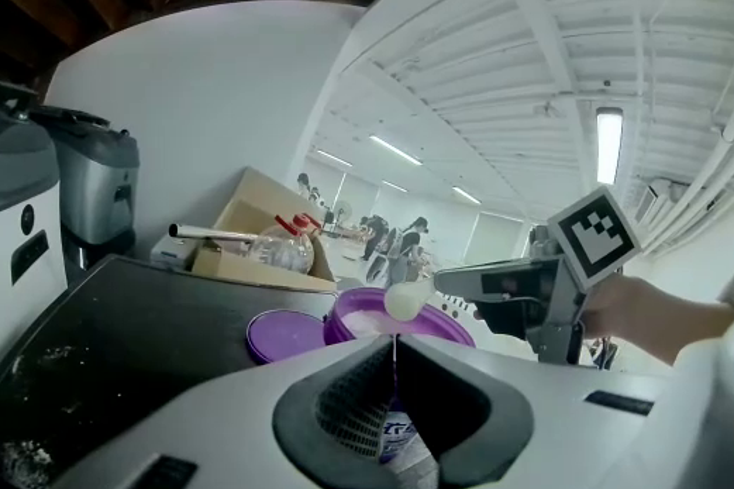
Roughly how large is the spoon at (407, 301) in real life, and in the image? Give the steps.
Real size ~ 5.4 cm
Opposite edges: (384, 304), (428, 299)
Size in the image = sqrt((428 - 384)**2 + (304 - 299)**2) = 44 px
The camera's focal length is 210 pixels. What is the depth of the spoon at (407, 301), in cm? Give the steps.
Distance = focal length * real size / size in the image = 210 * 5.4 / 44 = 25.8 cm
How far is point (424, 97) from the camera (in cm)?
232.8
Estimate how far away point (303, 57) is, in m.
1.081
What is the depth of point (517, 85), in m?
1.527
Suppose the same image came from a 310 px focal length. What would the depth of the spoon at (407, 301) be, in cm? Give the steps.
Distance = focal length * real size / size in the image = 310 * 5.4 / 44 = 38.0 cm
